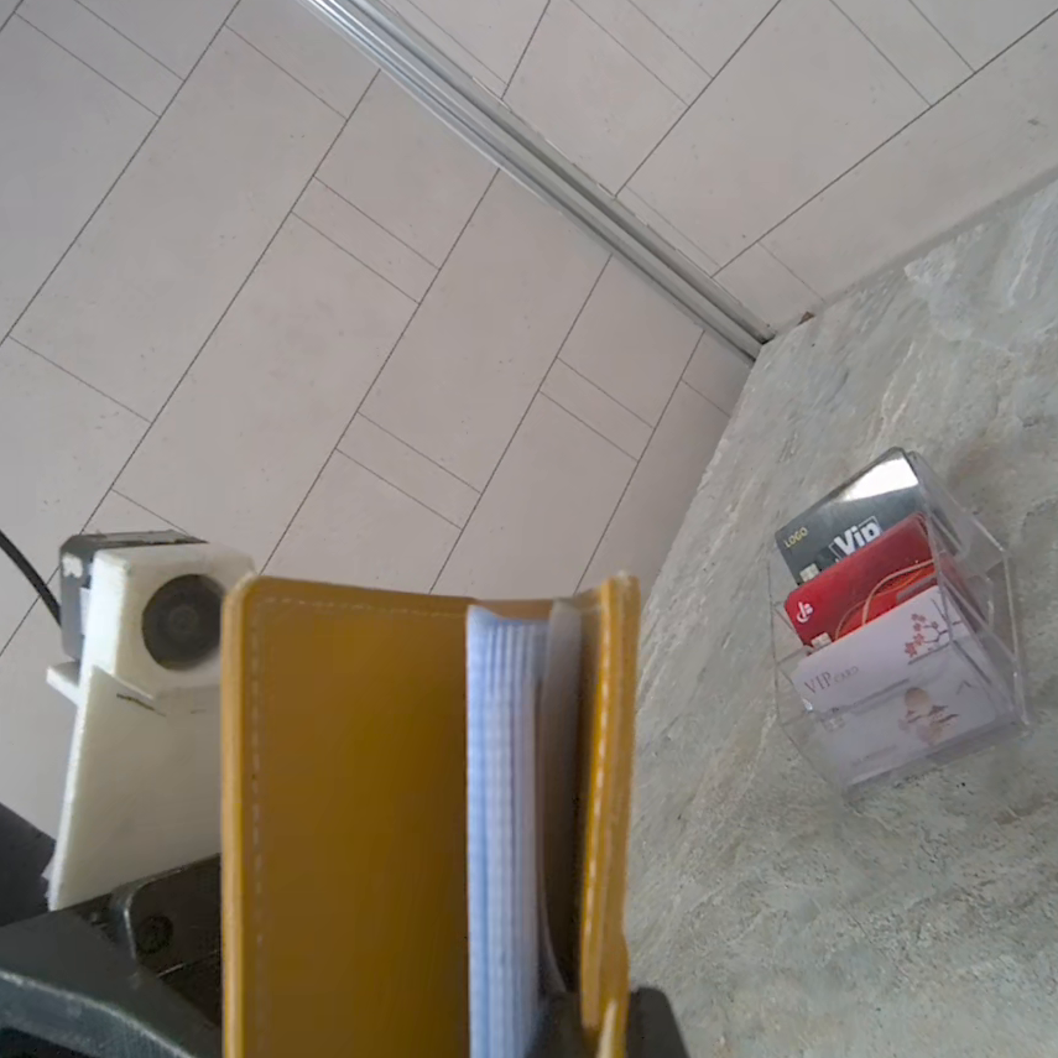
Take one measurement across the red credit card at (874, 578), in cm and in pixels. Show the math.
True span ≈ 7.9 cm
Opposite edges: (796, 630), (929, 544)
Span in the image = √((929 - 796)² + (630 - 544)²) = 158 px
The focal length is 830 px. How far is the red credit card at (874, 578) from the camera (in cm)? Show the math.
Depth = focal length · true span / span in the image = 830 · 7.9 / 158 = 41.5 cm
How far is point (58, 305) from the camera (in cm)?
67.2
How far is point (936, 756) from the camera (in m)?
0.38
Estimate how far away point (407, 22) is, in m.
0.75
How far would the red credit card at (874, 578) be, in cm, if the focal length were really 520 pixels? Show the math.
Depth = focal length · true span / span in the image = 520 · 7.9 / 158 = 26.0 cm
